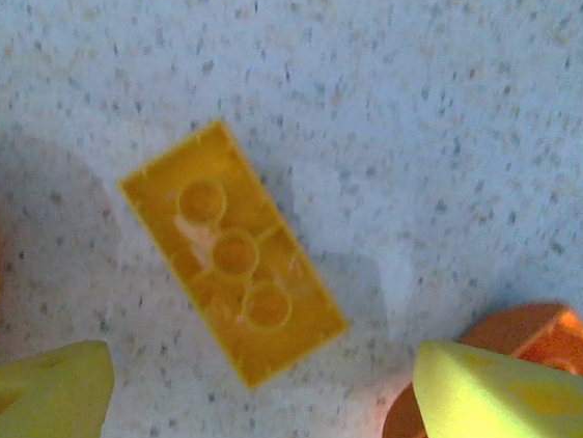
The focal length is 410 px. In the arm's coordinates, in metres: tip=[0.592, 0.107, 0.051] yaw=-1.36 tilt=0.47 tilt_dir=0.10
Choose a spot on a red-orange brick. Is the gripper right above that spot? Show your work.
Red-orange brick: at (550, 332)
Where the gripper would land: (256, 331)
Error right in the picture ≈ 0.079 m
Error up in the picture ≈ 0.001 m
Picture right, in the arm's axes = (cos(yaw), sin(yaw)) = (cos(-1.36), sin(-1.36)) = (0.209, -0.978)
Picture up, in the arm's axes = (-sin(yaw), cos(yaw)) = (0.978, 0.209)
Move = error right · picture right + error up · picture up = 0.079 · (0.209, -0.978) + 0.001 · (0.978, 0.209) = (0.017, -0.077) m
Goal = tip + move = (0.592, 0.107) + (0.017, -0.077) = (0.609, 0.030) m
Distance to move = √(0.017² + (-0.077)²) = 0.079 m
Lined up (within 0.02 m)? 0.079 ≥ 0.02, so no
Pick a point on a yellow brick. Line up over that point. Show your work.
Yellow brick: at (234, 251)
Where the gripper would land: (256, 331)
Error right in the picture ≈ -0.005 m
Error up in the picture ≈ 0.023 m
Picture right, in the arm's axes = (cos(yaw), sin(yaw)) = (cos(-1.36), sin(-1.36)) = (0.209, -0.978)
Picture up, in the arm's axes = (-sin(yaw), cos(yaw)) = (0.978, 0.209)
Move = error right · picture right + error up · picture up = -0.005 · (0.209, -0.978) + 0.023 · (0.978, 0.209) = (0.021, 0.010) m
Goal = tip + move = (0.592, 0.107) + (0.021, 0.010) = (0.613, 0.117) m
Distance to move = √(0.021² + 0.010²) = 0.023 m
Lined up to begin with (within 0.02 m)? 0.023 ≥ 0.02, so no
